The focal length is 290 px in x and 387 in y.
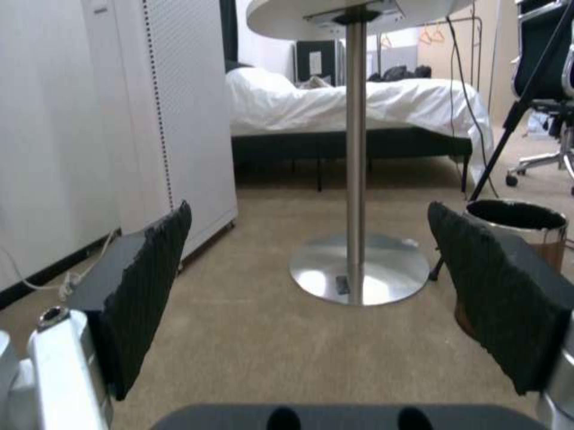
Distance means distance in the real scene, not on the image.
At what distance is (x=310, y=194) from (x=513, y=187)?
1308mm

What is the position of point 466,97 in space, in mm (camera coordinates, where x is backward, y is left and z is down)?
(-1722, -1052, -515)

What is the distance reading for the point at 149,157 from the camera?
1.12 m

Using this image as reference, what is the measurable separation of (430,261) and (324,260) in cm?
42.8

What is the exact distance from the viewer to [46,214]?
4.163ft

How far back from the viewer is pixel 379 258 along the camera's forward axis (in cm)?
119.3

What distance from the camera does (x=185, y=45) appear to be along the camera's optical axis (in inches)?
46.59

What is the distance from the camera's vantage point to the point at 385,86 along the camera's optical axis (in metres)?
1.87

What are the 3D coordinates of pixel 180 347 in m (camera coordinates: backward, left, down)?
(-0.871, 0.327, 0.302)

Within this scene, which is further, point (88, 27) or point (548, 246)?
point (88, 27)

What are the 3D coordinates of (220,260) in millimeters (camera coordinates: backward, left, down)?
(-1341, 316, 161)

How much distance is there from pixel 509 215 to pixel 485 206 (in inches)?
2.54

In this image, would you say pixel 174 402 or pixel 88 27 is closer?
pixel 174 402

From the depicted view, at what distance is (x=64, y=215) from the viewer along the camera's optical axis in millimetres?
1345

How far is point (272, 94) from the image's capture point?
6.860ft

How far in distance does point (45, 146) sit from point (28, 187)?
0.15 m

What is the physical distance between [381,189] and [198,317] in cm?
148.2

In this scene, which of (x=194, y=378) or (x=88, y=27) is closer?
(x=194, y=378)

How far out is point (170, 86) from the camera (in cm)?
112.2

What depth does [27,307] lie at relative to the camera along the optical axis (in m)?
1.12

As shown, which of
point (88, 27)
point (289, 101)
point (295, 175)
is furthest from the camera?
point (295, 175)

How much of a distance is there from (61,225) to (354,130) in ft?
4.40

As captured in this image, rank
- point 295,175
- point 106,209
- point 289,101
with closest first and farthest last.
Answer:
point 106,209 < point 289,101 < point 295,175
